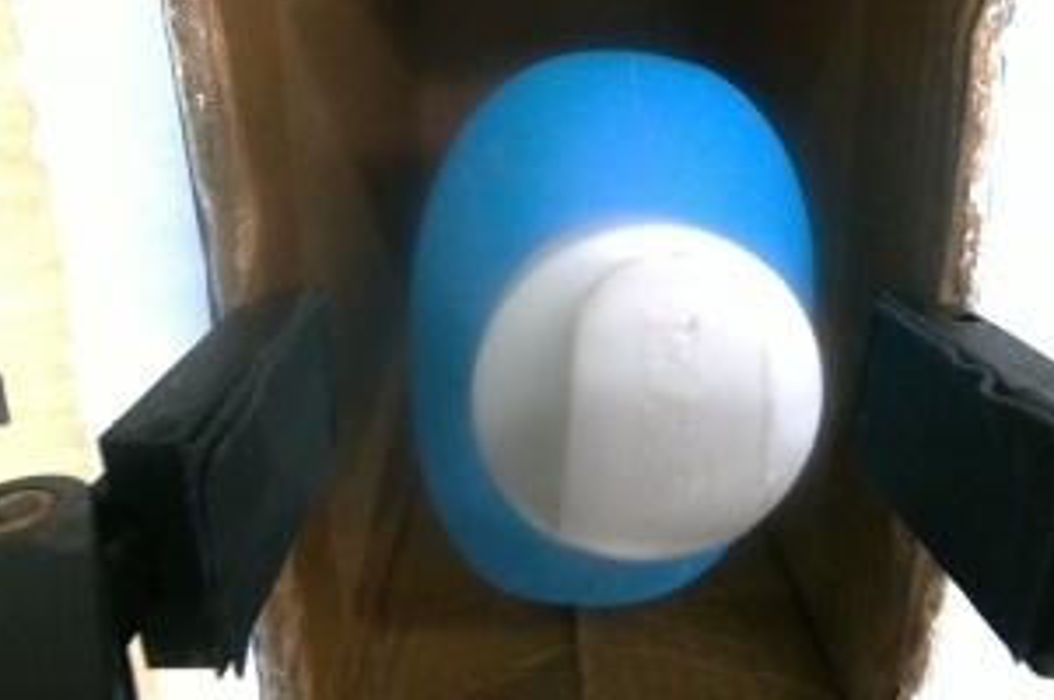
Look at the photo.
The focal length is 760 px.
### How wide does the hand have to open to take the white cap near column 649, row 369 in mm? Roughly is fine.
~33 mm.

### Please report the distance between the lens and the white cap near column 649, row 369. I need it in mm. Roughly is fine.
~70 mm.

